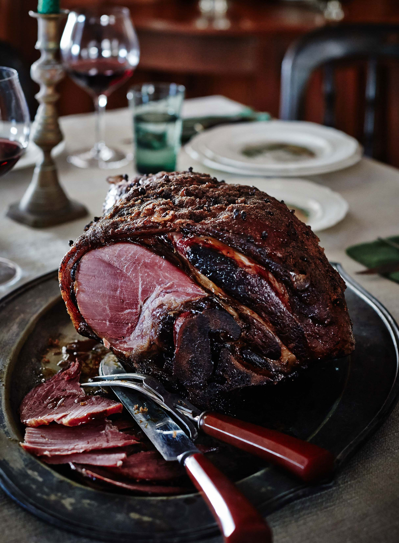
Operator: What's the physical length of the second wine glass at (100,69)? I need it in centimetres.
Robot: ~22cm
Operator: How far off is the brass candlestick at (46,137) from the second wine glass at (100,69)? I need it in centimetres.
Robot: ~21cm
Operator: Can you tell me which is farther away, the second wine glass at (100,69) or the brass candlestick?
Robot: the second wine glass
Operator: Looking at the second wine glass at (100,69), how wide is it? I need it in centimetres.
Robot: ~9cm
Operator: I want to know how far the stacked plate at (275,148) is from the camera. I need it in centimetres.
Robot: ~122cm
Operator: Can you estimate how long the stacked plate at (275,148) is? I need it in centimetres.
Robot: ~25cm
